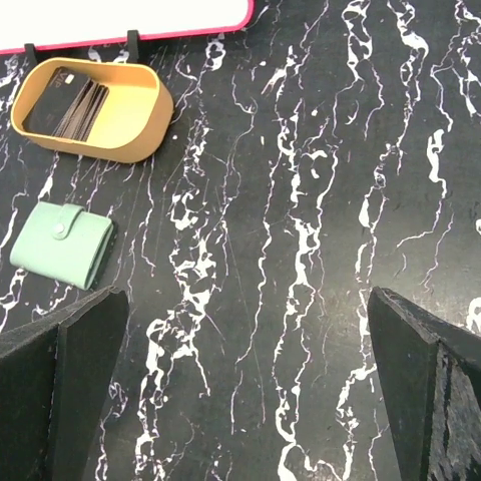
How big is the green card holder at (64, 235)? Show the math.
Actual size ≈ 8.0 cm
Opposite edges: (49, 277), (73, 206)
Size in pixels = √((73 - 49)² + (277 - 206)²) = 75 px
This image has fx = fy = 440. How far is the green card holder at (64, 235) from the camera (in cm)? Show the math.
Distance = focal length · actual size / size in pixels = 440 · 8.0 / 75 = 46.9 cm
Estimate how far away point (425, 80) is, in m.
0.418
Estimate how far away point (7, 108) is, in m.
0.569
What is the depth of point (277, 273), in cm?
40.5
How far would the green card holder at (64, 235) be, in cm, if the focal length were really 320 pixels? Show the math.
Distance = focal length · actual size / size in pixels = 320 · 8.0 / 75 = 34.1 cm
